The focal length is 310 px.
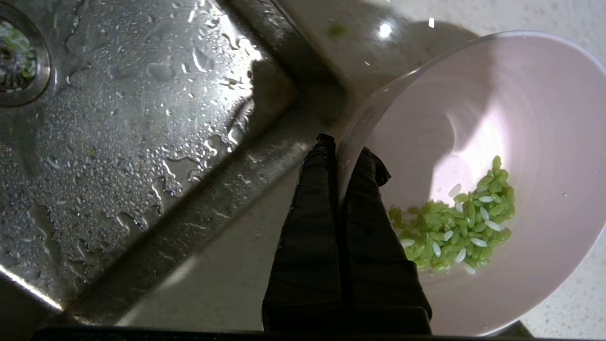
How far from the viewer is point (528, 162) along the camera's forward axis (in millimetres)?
175

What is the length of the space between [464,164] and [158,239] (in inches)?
15.13

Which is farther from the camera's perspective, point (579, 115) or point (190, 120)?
point (190, 120)

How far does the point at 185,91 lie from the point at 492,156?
329 millimetres

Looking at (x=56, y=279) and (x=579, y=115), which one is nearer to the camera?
(x=579, y=115)

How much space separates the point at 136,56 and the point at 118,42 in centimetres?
2.3

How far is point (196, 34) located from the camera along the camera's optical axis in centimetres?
35.0

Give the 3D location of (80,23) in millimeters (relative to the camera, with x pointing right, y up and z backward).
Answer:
(-251, 167, -344)

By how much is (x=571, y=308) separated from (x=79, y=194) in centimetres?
55.4

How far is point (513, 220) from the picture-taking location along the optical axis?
0.584 feet

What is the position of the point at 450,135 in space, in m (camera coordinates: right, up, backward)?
(0.084, 0.022, -0.177)

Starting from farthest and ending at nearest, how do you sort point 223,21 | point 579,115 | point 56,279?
point 56,279
point 223,21
point 579,115

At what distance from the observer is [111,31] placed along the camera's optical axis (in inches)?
13.71

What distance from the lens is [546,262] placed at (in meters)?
0.167

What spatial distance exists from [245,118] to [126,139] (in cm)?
15.5

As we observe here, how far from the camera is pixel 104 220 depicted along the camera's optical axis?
0.420m

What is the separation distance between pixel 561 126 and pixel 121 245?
0.494 m

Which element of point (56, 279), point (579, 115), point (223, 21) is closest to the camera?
point (579, 115)

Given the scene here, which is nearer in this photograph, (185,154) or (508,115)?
(508,115)

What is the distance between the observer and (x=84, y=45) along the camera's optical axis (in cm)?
35.2

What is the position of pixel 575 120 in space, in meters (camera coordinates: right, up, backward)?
(0.137, 0.026, -0.153)

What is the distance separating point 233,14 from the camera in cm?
33.9

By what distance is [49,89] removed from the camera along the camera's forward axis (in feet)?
1.196
